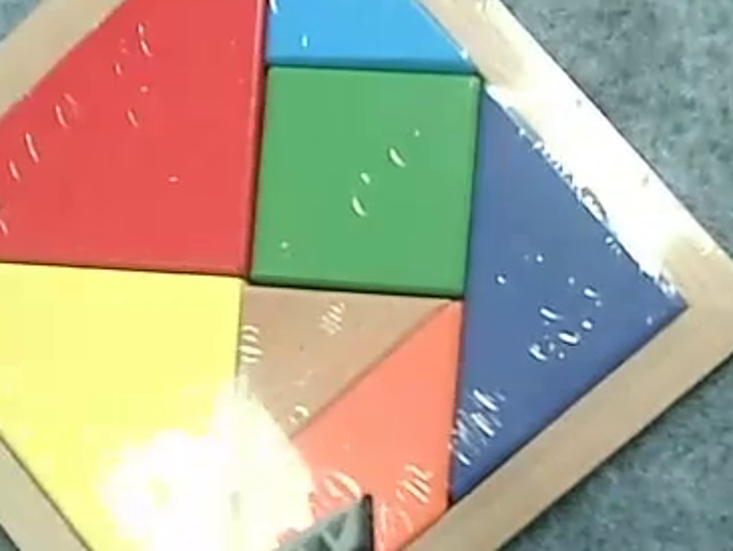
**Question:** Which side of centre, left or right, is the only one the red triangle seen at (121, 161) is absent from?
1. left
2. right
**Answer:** 2

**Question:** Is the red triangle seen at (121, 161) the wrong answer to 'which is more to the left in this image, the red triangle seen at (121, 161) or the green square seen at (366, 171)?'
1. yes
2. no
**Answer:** 2

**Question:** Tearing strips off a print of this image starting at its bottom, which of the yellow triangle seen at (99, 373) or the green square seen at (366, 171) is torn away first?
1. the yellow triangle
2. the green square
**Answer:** 1

